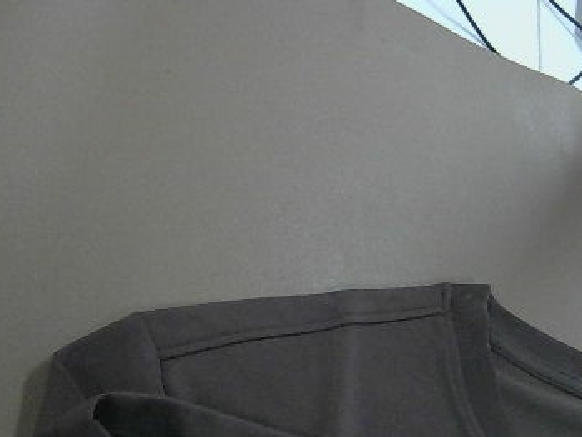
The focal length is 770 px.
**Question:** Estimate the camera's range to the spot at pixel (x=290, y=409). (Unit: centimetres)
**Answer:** Roughly 27.0 cm.

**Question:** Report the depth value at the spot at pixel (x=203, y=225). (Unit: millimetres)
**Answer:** About 294 mm.

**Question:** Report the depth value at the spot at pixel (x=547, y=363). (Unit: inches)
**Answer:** It's about 13.2 in away.

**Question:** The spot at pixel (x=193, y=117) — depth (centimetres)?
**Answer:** Approximately 31.8 cm.

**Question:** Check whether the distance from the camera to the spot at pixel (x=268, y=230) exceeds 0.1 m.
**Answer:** yes

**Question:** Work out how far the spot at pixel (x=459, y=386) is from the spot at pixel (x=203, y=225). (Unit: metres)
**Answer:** About 0.121 m apart.

